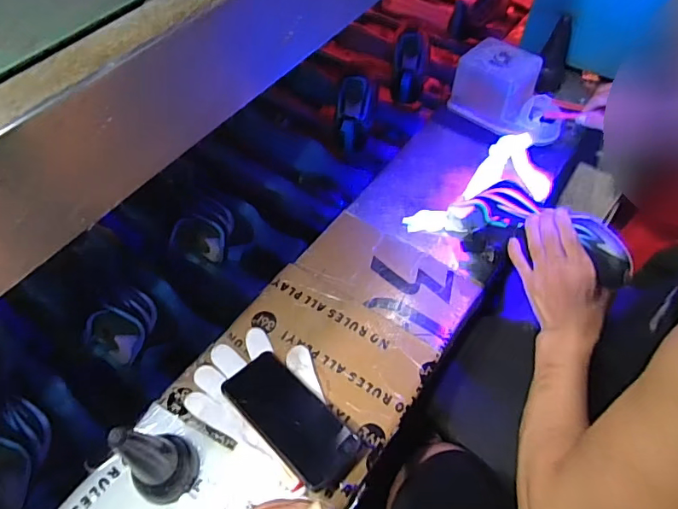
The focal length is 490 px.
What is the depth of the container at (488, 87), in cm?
88.5
